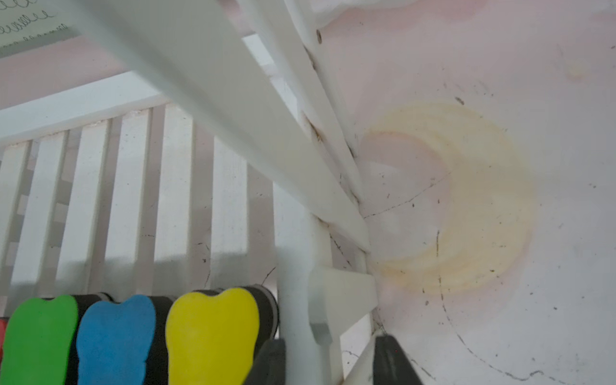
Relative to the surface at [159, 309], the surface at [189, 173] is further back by 3.5cm.
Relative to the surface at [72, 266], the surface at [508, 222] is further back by 5.6cm.
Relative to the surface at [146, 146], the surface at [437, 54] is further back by 9.9cm.
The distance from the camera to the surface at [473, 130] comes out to 26.1cm.
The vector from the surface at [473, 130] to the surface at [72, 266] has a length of 28.9cm.
